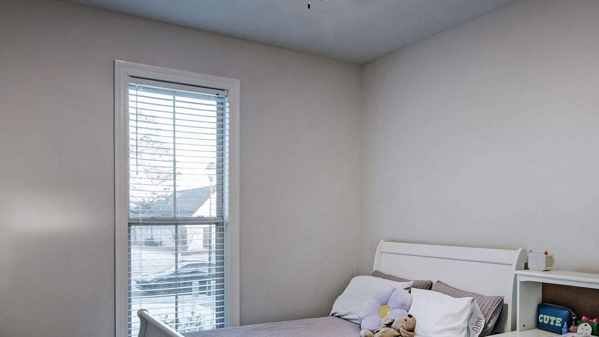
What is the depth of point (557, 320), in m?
2.975
